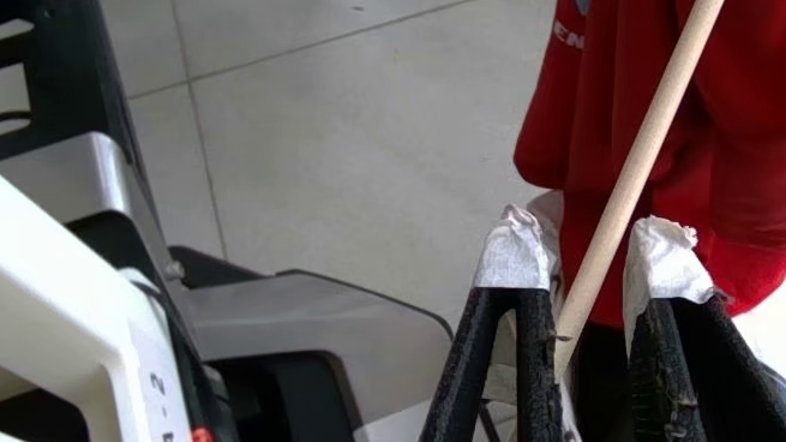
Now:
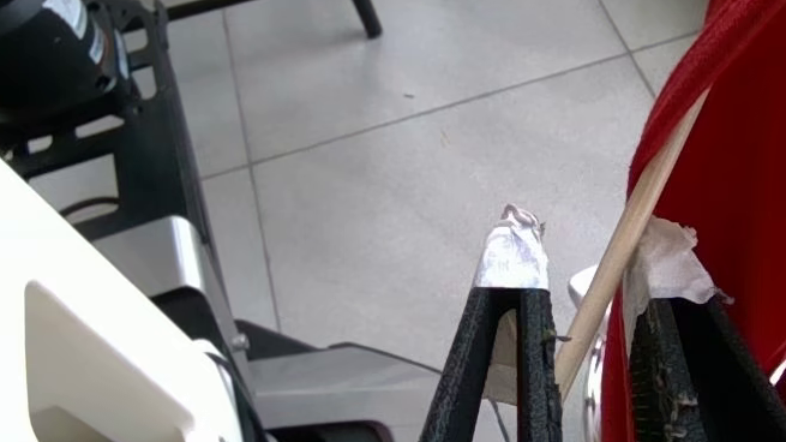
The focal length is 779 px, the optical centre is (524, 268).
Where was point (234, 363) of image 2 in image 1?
[167, 294]
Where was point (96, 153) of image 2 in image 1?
[3, 62]
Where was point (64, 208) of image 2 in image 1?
out of view
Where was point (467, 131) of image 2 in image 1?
[420, 47]
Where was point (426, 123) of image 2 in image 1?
[377, 37]
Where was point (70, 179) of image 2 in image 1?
out of view
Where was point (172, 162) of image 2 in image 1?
[90, 73]
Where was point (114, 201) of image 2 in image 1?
[26, 115]
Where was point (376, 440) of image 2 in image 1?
[327, 370]
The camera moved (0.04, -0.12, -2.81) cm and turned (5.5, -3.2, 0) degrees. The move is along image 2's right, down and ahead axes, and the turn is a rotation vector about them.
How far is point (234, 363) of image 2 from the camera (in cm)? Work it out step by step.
Same point in image 1: (167, 294)
Lens distortion: small
Without the rotation = (167, 294) rotated by (-5.5, 3.2, 0) degrees = (216, 368)
Shift in x = 216 - 234 = -18 px
Pixels from centre = 216 - 524 = -308 px
Depth = (focal length * move right - pixels from centre * move ahead) / shift = (779 * 0.04 - (-308) * (-2.81)) / (-18) = (31.16 - 865.48) / (-18) = -834.32 / (-18) = 46.4 cm
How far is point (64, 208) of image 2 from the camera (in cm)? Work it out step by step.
Same point in image 1: out of view, so can't triangulate
Estimated depth: about 50.2 cm
